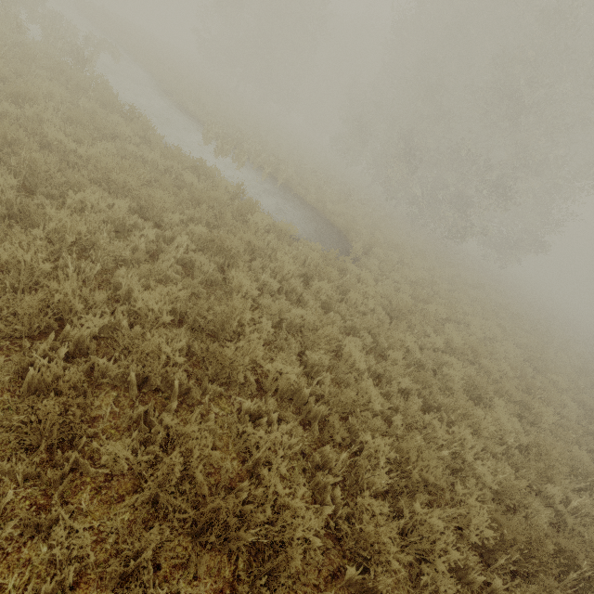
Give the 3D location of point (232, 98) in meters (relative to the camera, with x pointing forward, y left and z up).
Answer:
(27.64, 6.00, 18.44)

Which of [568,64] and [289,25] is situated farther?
[289,25]

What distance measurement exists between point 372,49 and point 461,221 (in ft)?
91.6

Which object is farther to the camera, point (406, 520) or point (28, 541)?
point (406, 520)

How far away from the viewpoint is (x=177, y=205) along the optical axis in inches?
270

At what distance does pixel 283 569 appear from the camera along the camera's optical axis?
2533mm

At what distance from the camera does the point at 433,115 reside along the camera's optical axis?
19.5 metres

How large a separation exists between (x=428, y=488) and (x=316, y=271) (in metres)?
4.76

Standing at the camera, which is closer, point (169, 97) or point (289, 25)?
point (169, 97)

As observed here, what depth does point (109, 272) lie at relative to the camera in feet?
14.9

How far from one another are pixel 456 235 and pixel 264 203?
59.8 ft

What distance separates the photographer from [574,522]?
16.5 feet

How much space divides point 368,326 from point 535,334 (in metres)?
13.5

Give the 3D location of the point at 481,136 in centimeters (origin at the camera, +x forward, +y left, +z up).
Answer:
(2159, -1339, 1164)

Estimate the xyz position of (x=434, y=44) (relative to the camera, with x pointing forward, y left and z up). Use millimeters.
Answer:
(20547, -9535, 17497)

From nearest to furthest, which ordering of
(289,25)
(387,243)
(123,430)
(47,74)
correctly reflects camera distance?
(123,430) → (47,74) → (387,243) → (289,25)

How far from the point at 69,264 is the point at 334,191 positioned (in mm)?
15592

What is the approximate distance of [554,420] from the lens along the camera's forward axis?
7.56 metres

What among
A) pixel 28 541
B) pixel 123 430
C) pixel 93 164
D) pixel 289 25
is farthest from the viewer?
pixel 289 25

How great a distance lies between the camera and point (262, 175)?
1306cm

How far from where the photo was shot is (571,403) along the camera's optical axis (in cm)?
1005

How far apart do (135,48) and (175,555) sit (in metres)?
28.8

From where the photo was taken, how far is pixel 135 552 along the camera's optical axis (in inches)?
88.8
